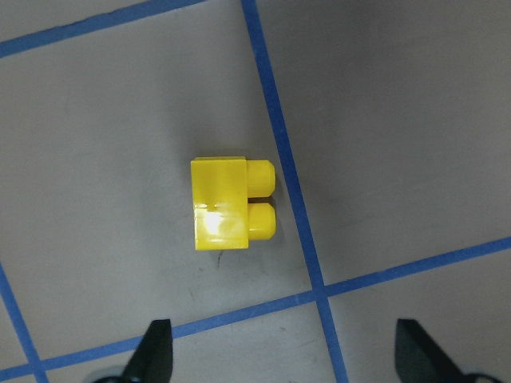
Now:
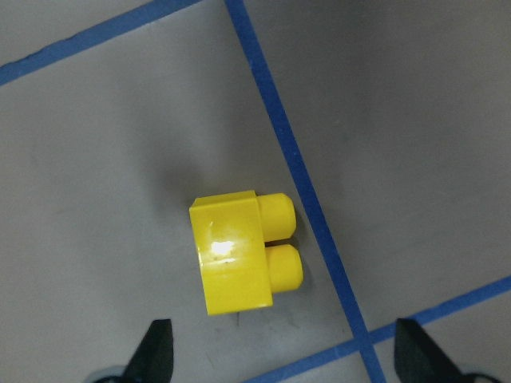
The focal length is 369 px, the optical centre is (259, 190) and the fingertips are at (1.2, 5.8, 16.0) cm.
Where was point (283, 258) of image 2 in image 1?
[261, 214]
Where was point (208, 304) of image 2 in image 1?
[197, 241]
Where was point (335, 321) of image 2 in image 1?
[299, 273]
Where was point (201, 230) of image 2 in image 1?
[198, 181]
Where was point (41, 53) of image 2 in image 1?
[85, 22]
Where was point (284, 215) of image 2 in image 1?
[266, 177]
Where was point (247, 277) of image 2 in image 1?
[230, 223]
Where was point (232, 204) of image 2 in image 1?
[226, 163]
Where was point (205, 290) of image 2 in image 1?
[195, 230]
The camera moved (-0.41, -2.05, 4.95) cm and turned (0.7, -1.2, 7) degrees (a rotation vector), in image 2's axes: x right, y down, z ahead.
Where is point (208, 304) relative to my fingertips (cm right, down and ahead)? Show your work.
Same point in image 1: (197, 241)
Lens distortion: small
Corrected for the turn = (197, 241) rotated by (-0.7, 1.2, -7) degrees = (212, 252)
Disparity in y = 252 - 304 = -52 px
Pixels from centre = 252 - 190 = 62 px
Depth = (focal length · move down - pixels from centre · move ahead) / disparity = (369 · (-2.05) - 62 · 4.95) / (-52) = (-756.45 - 306.9) / (-52) = -1063.35 / (-52) = 20.4 cm
Right of the camera = (x - centre x) · depth / focal length = (208 - 259) · 20.4 / 369 = -2.8 cm
Down from the camera = (y - centre y) · depth / focal length = (304 - 190) · 20.4 / 369 = 6.3 cm
From the fingertips = (right, down, depth) - fingertips = (-2.8, 6.3, 20.4) - (1.2, 5.8, 16.0) = (-4.0, 0.5, 4.4) cm
Would the fingertips close on that exact spot? no
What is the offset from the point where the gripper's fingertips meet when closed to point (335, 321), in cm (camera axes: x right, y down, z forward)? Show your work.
Same point in image 1: (299, 273)
Lens distortion: small
Corrected for the turn = (299, 273) rotated by (-0.7, 1.2, -7) degrees = (317, 272)
Disparity in y = 272 - 321 = -49 px
Pixels from centre = 272 - 190 = 82 px
Depth = (focal length · move down - pixels from centre · move ahead) / disparity = (369 · (-2.05) - 82 · 4.95) / (-49) = (-756.45 - 405.9) / (-49) = -1162.35 / (-49) = 23.7 cm
Right of the camera = (x - centre x) · depth / focal length = (335 - 259) · 23.7 / 369 = 4.9 cm
Down from the camera = (y - centre y) · depth / focal length = (321 - 190) · 23.7 / 369 = 8.4 cm
From the fingertips = (right, down, depth) - fingertips = (4.9, 8.4, 23.7) - (1.2, 5.8, 16.0) = (3.7, 2.6, 7.7) cm
Would the fingertips close on that exact spot? no
